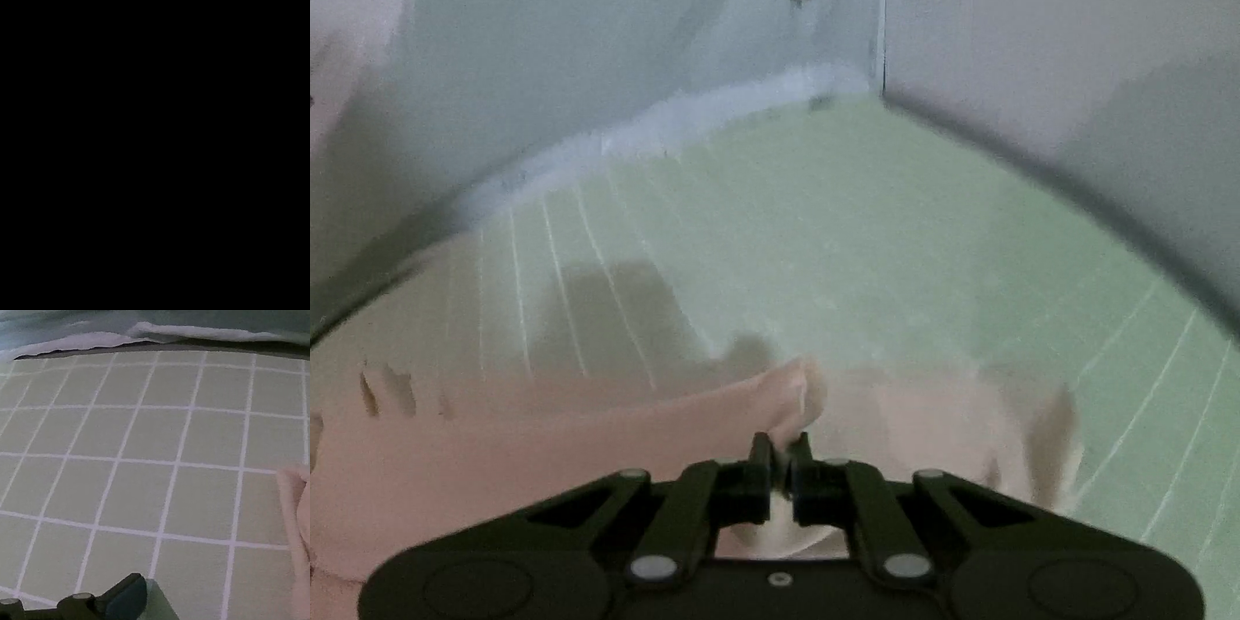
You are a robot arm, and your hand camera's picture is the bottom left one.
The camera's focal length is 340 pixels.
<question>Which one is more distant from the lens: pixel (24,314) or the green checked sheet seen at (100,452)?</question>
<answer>pixel (24,314)</answer>
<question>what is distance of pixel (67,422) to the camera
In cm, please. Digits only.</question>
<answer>23.9</answer>
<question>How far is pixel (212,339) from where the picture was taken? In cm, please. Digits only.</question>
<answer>25.8</answer>
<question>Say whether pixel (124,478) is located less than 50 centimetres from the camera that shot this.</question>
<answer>yes</answer>
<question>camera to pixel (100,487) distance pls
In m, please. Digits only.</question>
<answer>0.198</answer>
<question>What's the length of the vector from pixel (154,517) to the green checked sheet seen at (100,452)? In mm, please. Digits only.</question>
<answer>61</answer>
